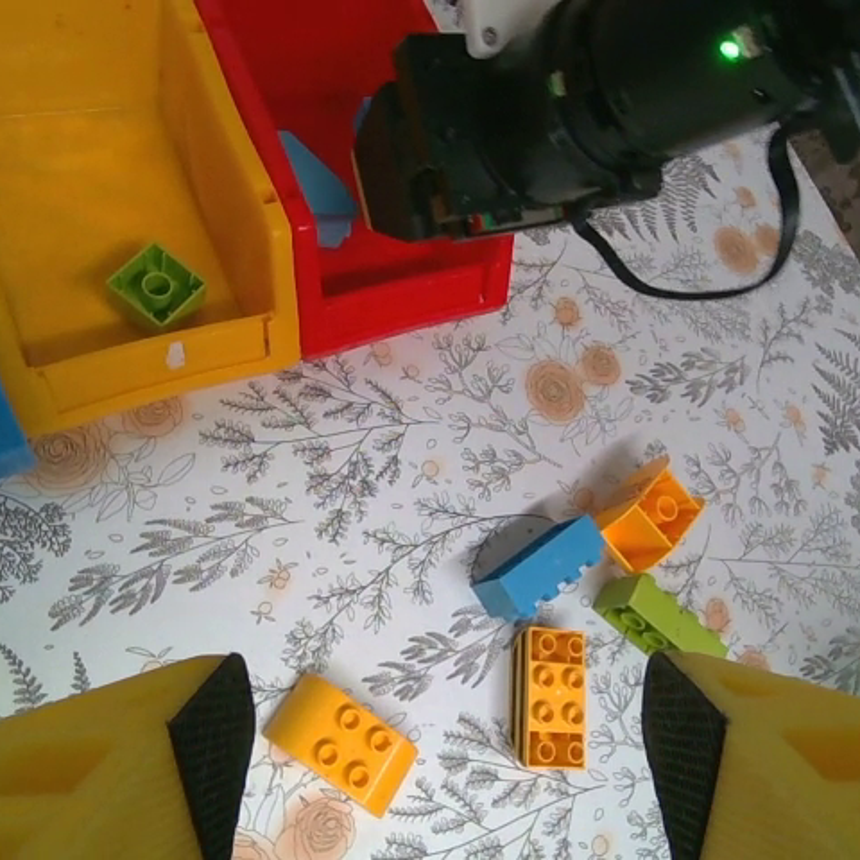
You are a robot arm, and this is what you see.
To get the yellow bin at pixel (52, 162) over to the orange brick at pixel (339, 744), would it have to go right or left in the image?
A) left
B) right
B
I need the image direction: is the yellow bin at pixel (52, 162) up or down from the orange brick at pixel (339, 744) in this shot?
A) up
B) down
A
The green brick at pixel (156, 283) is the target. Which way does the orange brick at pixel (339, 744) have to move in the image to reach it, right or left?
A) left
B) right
A
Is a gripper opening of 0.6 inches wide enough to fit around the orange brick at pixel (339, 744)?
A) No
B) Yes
A
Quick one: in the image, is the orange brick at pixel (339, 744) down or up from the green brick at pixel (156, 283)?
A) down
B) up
A
